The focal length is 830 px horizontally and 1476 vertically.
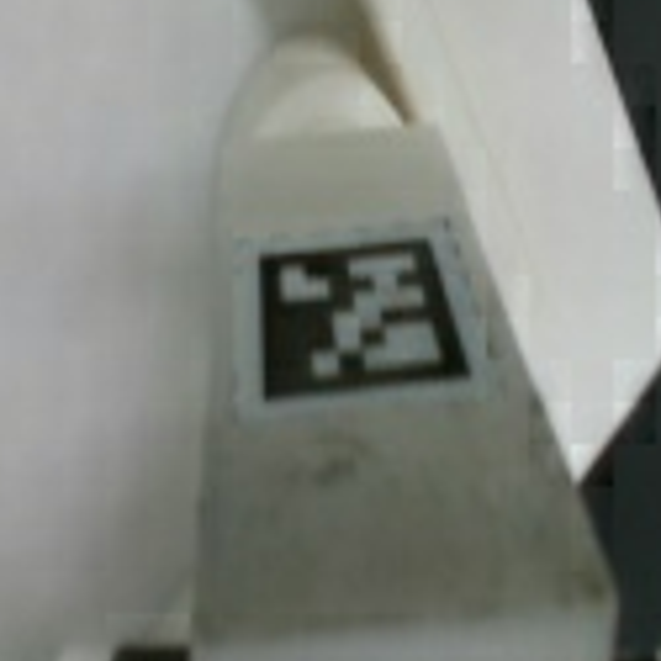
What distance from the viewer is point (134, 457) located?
0.522 ft

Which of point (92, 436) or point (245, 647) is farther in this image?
point (92, 436)

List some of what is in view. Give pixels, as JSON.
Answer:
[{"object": "leg", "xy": [372, 399]}]

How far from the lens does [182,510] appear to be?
16.3cm

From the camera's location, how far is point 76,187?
0.489ft

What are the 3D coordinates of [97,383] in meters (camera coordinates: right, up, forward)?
(-0.043, -0.006, 0.156)

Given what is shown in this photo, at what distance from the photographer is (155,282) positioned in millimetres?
154

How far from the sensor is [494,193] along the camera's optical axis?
13.3 centimetres

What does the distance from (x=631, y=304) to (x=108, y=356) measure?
93 mm

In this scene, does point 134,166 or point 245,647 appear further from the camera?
point 134,166

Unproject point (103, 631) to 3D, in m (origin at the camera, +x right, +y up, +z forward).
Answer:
(-0.044, -0.033, 0.164)

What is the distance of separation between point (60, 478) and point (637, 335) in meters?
0.105

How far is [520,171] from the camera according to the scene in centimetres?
13.3

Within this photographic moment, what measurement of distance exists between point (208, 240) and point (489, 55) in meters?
0.056

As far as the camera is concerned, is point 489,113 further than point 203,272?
No

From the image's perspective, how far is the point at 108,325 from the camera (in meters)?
0.154

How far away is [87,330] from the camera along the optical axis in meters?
0.154
